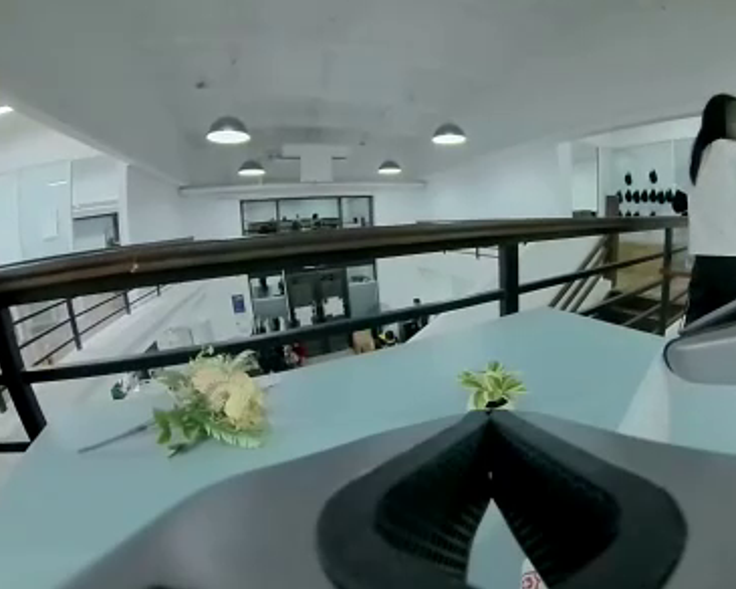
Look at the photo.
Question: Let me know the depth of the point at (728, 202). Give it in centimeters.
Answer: 71cm

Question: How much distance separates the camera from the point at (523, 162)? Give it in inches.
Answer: 159in

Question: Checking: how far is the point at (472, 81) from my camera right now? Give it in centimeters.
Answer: 392cm

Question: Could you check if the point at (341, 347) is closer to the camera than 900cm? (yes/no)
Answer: Yes

